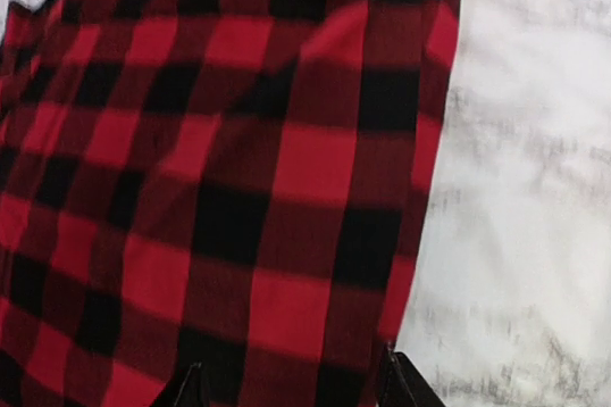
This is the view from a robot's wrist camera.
**gap between jaw tips and the flannel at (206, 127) in cm?**
15.1

